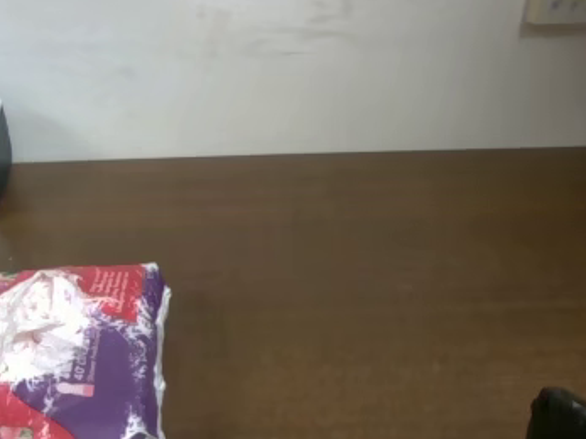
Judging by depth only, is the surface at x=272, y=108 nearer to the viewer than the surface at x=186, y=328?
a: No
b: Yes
a
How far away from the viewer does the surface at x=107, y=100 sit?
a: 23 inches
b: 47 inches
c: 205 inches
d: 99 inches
a
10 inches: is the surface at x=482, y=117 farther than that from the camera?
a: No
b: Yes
b
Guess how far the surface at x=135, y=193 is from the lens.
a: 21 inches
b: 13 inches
a
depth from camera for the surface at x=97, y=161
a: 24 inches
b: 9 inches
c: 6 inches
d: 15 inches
a
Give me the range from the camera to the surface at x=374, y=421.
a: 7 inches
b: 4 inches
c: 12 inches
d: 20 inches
c
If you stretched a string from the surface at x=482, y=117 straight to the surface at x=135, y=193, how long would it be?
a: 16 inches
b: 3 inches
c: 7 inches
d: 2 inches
a
